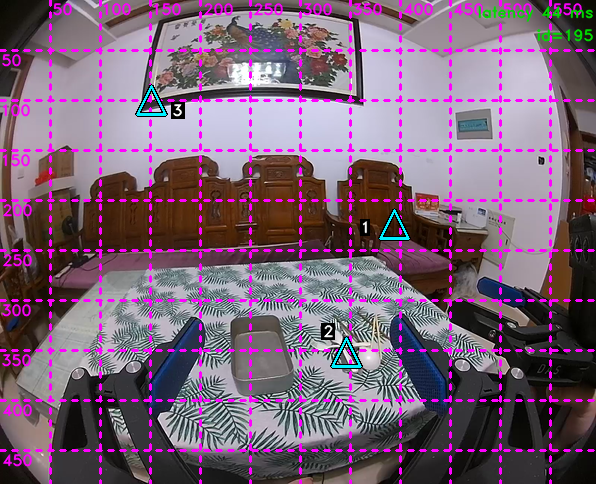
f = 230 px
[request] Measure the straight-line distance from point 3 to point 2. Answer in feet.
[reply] Roughly 6.8 feet
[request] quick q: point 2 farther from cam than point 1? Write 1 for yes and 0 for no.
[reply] 0
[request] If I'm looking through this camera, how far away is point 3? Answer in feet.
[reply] Roughly 4.1 feet
